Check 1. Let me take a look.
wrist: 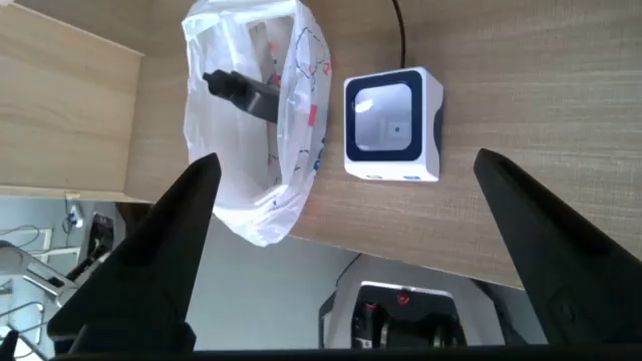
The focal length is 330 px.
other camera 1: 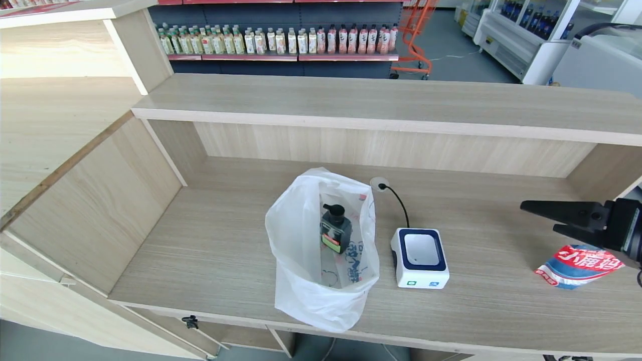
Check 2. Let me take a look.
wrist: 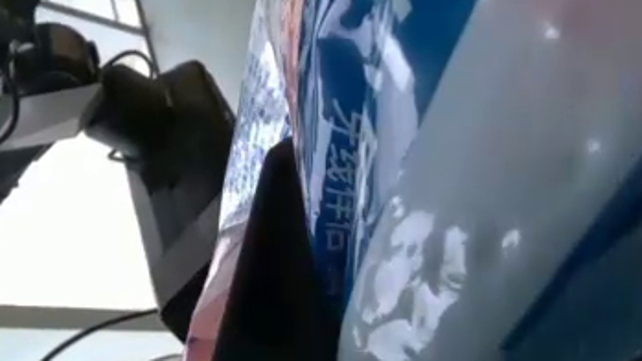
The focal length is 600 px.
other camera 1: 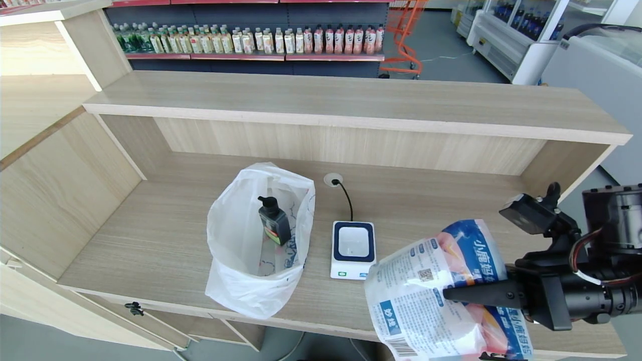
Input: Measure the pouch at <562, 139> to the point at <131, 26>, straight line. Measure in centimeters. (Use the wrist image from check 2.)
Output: 319.0 cm
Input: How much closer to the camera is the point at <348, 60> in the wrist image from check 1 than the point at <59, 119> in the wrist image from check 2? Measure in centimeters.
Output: 9.3 cm
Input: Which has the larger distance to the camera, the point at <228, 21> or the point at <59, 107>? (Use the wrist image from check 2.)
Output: The point at <228, 21>
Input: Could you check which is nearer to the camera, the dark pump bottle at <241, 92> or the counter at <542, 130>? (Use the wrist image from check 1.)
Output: The counter
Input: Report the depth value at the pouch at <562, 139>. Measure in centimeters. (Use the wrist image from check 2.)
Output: 6.1 cm
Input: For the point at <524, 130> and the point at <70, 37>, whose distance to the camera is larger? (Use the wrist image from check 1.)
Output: The point at <70, 37>
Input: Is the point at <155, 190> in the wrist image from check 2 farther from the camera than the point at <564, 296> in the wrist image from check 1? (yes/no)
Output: Yes
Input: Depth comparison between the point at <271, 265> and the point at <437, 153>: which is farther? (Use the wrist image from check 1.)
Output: The point at <271, 265>
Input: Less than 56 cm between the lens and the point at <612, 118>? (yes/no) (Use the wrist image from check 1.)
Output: Yes
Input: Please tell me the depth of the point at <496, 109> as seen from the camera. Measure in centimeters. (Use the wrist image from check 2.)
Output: 6.3 cm
